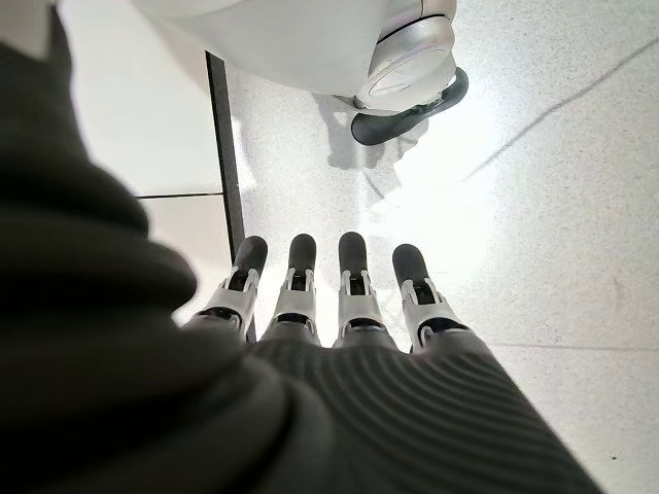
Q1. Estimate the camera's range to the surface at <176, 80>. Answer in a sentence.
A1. From the viewpoint of this photo, the surface at <176, 80> is 17.5 in away.

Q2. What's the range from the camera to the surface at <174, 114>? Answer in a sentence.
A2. From the lens, the surface at <174, 114> is about 17.2 in away.

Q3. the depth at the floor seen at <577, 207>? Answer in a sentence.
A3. The camera sees the floor seen at <577, 207> at a depth of 18.5 in.

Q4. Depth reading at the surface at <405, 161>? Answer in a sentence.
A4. The camera sees the surface at <405, 161> at a depth of 20.9 in.

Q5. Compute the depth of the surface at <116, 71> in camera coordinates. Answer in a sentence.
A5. Measured from the camera, the surface at <116, 71> is 13.9 in away.

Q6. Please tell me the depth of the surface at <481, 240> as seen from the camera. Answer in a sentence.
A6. Looking through the camera, the surface at <481, 240> is about 20.4 in away.

